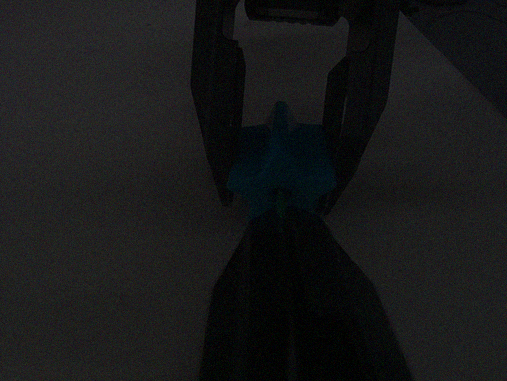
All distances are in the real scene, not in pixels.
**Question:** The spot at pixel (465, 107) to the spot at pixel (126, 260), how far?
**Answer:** Close to 16.4 cm.

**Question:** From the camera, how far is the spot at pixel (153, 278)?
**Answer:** That's 9.5 cm.

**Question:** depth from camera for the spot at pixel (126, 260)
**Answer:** 10.1 cm or so.

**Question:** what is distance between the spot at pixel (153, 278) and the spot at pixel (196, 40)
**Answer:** Looks like 7.2 cm.

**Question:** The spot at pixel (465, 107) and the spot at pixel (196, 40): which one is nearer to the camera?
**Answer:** The spot at pixel (196, 40) sits closer.

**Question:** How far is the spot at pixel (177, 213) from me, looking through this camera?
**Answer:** It's 11.3 cm away.

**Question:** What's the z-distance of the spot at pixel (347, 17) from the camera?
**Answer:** 10.5 cm from the camera.

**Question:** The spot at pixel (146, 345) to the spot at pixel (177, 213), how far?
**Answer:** About 4.5 cm, straight-line.

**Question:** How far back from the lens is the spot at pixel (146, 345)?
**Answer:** 8.2 cm or so.

